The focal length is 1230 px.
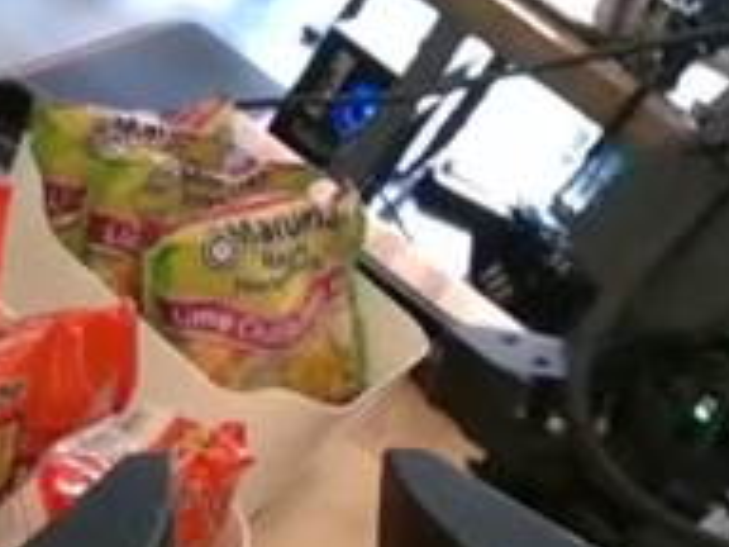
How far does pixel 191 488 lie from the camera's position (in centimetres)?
36.0

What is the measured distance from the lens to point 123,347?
1.357 feet

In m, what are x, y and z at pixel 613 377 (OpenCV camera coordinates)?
(0.094, 0.041, 0.501)

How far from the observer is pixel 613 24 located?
2.127m

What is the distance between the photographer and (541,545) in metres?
0.087

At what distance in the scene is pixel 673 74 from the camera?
2050 mm

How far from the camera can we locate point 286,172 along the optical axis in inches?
24.38

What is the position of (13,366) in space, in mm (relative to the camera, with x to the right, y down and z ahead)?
(-109, 29, 369)

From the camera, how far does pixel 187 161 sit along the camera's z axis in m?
0.578

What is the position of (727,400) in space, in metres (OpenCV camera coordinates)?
(0.134, 0.048, 0.493)

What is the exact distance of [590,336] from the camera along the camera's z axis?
475 millimetres

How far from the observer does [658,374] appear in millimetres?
495
